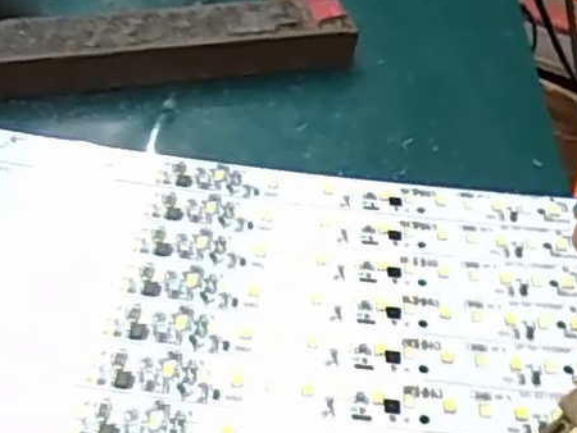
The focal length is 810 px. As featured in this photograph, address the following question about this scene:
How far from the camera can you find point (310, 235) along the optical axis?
0.275 meters

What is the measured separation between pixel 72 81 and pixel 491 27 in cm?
20.4

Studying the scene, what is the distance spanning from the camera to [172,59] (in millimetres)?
344

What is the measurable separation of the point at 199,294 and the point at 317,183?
0.067 m

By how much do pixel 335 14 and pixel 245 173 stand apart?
108 millimetres

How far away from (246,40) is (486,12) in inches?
5.43

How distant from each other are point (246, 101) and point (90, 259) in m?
0.113

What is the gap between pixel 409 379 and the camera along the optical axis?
234 mm

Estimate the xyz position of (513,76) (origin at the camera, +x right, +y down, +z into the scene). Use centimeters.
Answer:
(10.4, -6.5, 37.4)

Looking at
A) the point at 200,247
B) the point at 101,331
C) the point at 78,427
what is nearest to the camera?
the point at 78,427

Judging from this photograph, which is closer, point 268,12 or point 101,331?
point 101,331

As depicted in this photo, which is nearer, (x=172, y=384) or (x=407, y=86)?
(x=172, y=384)

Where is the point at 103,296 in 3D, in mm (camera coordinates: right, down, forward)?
(-57, 25, 249)

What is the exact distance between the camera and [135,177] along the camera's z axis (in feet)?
0.952

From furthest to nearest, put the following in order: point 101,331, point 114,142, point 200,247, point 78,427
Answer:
1. point 114,142
2. point 200,247
3. point 101,331
4. point 78,427

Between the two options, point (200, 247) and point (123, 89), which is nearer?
point (200, 247)

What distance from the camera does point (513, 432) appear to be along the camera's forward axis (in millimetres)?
222

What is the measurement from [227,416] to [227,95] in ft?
0.538

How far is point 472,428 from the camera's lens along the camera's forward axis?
0.731ft

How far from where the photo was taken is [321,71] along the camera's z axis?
360 millimetres

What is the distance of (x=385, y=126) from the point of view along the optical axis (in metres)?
0.335

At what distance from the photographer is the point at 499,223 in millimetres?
283

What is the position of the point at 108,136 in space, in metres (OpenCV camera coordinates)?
(-0.074, -0.033, 0.333)
